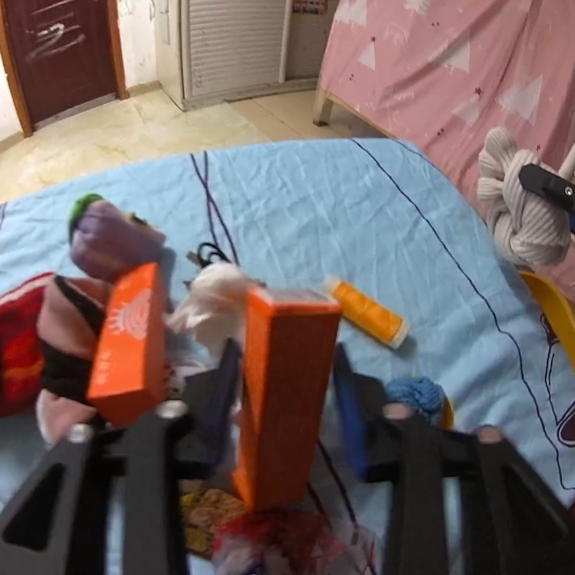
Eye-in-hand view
length the orange tube please
Reply in plain English.

I make the orange tube about 58 mm.

What depth does the camera see the blue-sheeted table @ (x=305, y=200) at? Reply in plain English.

About 244 mm from the camera.

quick check: the purple plush or the blue yarn ball closer to cam? Reply in plain English.

The blue yarn ball.

What's the z-distance of the tall orange box from the camera? Reply in plain English.

Roughly 95 mm from the viewpoint.

Tell me if the orange tube is wider than 9 mm.

Yep.

In three-dimensional space, how far apart are the blue yarn ball @ (x=416, y=398) and the tall orange box @ (x=287, y=390)? Reply in plain English.

The distance is about 70 mm.

